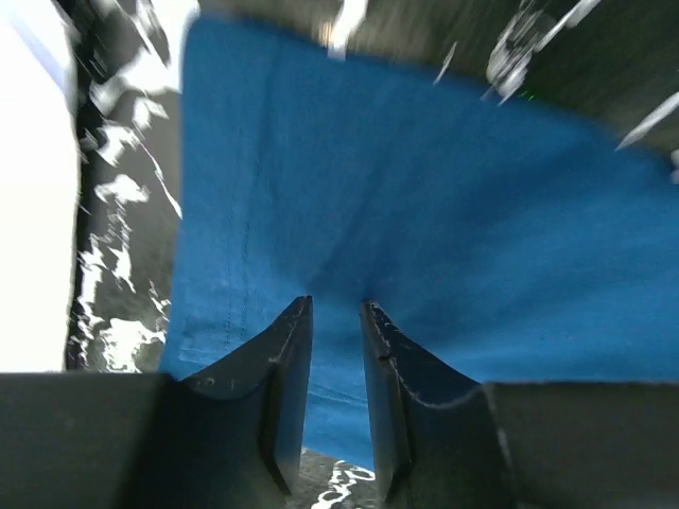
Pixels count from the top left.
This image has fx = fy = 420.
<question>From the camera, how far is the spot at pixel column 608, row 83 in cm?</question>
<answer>Roughly 11.4cm.</answer>
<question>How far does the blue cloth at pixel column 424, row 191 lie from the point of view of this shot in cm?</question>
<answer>The blue cloth at pixel column 424, row 191 sits about 13.7cm away.</answer>
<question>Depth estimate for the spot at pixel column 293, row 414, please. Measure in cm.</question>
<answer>Looks like 10.4cm.</answer>
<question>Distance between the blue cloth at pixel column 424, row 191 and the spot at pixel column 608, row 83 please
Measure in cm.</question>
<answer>I'd say 5.9cm.</answer>
